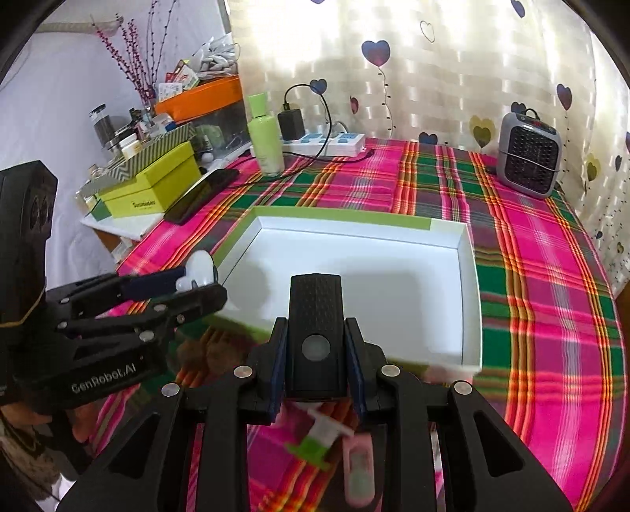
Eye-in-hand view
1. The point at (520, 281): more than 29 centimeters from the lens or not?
nope
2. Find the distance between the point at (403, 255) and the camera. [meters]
about 0.23 meters
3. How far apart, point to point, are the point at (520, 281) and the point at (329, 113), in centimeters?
about 57 centimeters
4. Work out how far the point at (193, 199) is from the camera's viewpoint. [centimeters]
about 39 centimeters
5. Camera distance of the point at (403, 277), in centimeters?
about 22 centimeters
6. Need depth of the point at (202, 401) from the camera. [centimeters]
about 7 centimeters
